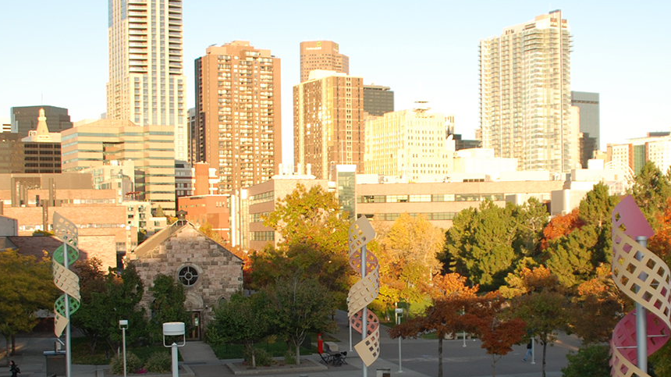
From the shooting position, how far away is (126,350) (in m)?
44.2

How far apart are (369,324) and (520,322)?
1808 cm

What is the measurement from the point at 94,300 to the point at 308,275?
42.3ft

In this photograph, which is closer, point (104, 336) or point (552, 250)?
point (104, 336)

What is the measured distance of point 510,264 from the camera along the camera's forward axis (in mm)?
75971

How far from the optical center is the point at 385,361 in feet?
163

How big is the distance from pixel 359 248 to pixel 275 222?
189ft

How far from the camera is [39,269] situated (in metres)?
51.9

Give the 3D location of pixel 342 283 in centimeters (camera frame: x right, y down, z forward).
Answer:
(48, 608, 6303)

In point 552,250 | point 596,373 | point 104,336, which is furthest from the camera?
point 552,250

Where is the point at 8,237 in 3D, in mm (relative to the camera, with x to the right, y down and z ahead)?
(-20462, 3236, 65534)

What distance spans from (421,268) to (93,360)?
25.5 m

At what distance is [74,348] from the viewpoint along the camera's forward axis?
54867 mm

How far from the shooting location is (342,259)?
64.9 metres

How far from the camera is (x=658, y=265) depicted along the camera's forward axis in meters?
9.93

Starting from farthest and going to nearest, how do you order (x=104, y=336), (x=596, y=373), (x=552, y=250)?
(x=552, y=250)
(x=104, y=336)
(x=596, y=373)

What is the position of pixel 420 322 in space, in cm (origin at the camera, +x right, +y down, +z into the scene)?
(366, 579, 4229)

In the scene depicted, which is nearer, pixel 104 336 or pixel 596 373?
pixel 596 373

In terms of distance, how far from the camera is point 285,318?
46080 mm

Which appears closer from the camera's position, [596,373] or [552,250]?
[596,373]

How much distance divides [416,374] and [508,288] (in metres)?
14.9

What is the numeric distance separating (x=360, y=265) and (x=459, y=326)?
66.2 feet

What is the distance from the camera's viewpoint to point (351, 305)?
792 inches
